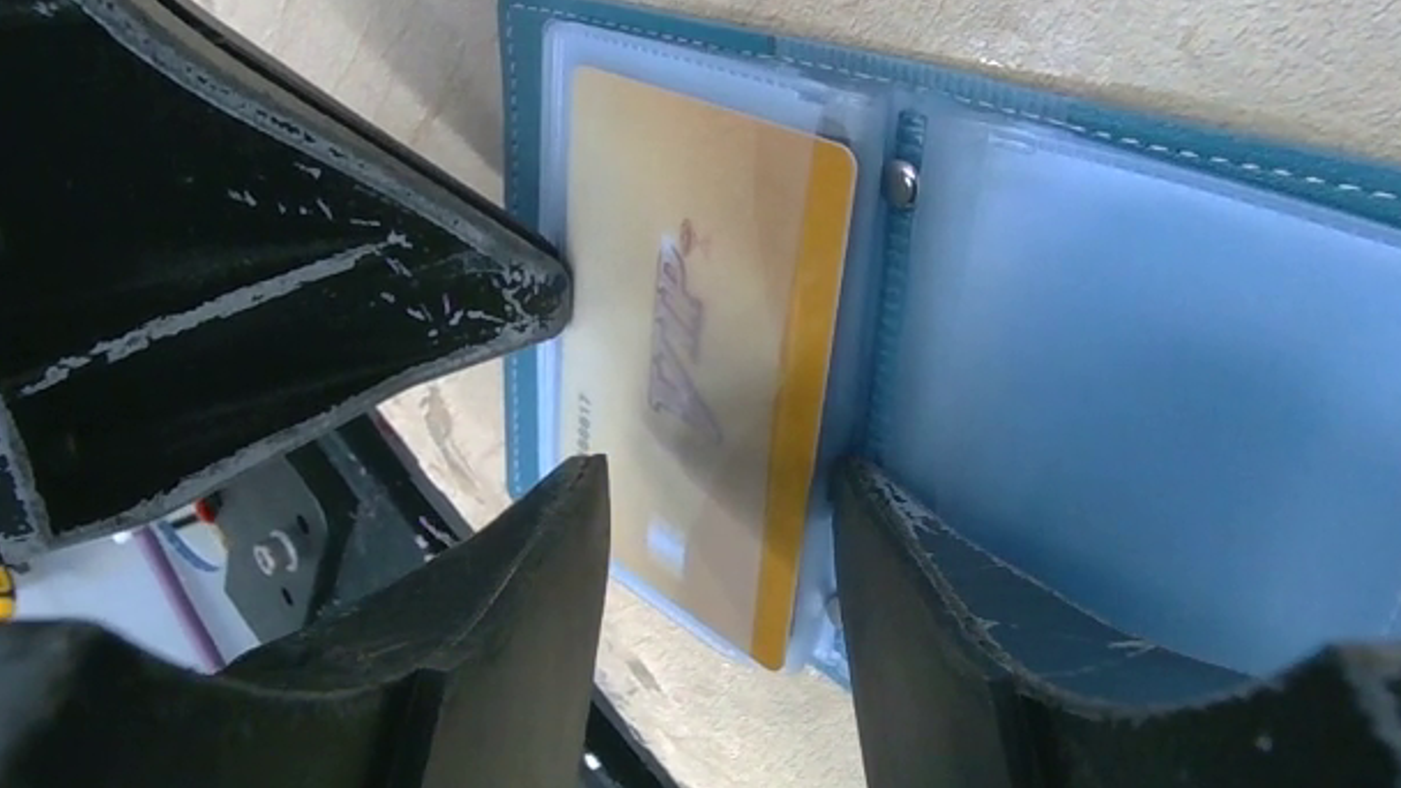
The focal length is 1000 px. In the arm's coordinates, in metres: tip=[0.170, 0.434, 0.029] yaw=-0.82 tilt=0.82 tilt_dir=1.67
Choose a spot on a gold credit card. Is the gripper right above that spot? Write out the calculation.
Gold credit card: pixel (692, 342)
Spot straight below the gripper: (753, 465)
Error right in the image: about -0.012 m
Error up in the image: about 0.018 m
Image right, in the arm's axes = (cos(yaw), sin(yaw)) = (cos(-0.82), sin(-0.82)) = (0.682, -0.731)
Image up, in the arm's axes = (-sin(yaw), cos(yaw)) = (0.731, 0.682)
Move = error right * image right + error up * image up = -0.012 * (0.682, -0.731) + 0.018 * (0.731, 0.682) = (0.005, 0.021) m
New position = tip + move = (0.170, 0.434) + (0.005, 0.021) = (0.175, 0.455) m
Length of the move = sqrt(0.005^2 + 0.021^2) = 0.022 m
Lined up (within 0.02 m)? 0.022 >= 0.02, so no
